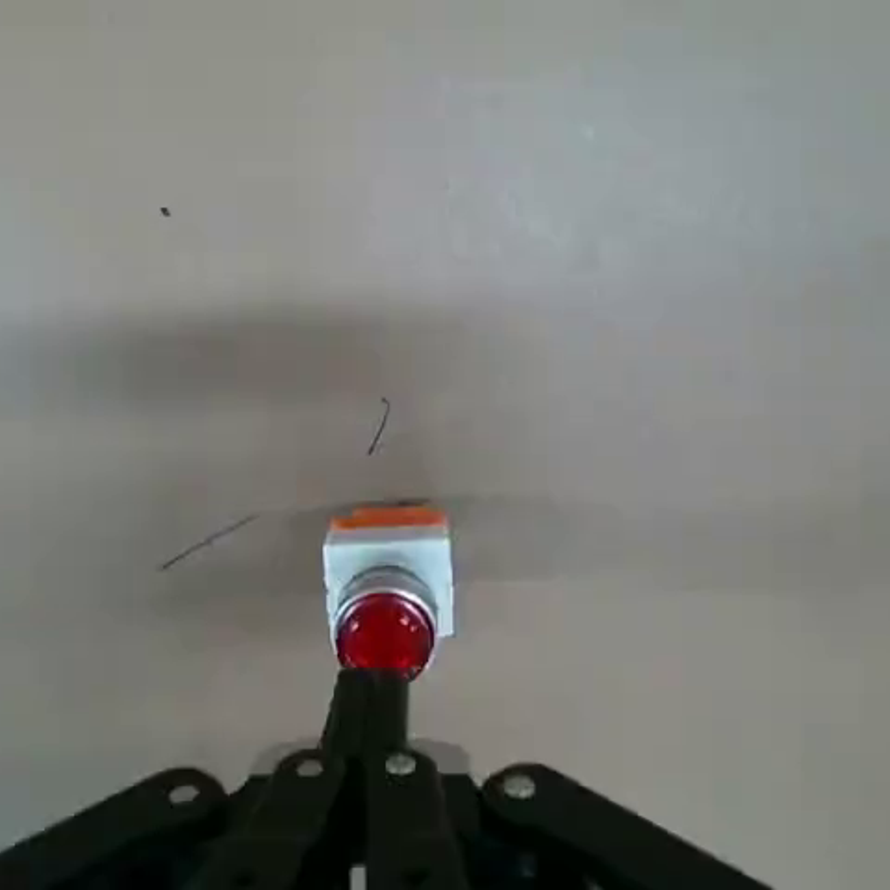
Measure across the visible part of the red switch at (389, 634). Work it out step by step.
Actual span ~ 2.4 cm
Endpoints: (340, 625), (433, 642)
Span in pixels = sqrt((433 - 340)**2 + (642 - 625)**2) = 95 px
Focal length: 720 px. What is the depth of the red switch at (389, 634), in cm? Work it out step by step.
Depth = focal length * actual span / span in pixels = 720 * 2.4 / 95 = 18.2 cm
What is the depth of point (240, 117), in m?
0.222
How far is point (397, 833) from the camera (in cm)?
8.6
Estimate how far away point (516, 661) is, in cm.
26.6
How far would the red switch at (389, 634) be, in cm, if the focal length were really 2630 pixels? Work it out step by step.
Depth = focal length * actual span / span in pixels = 2630 * 2.4 / 95 = 66.4 cm
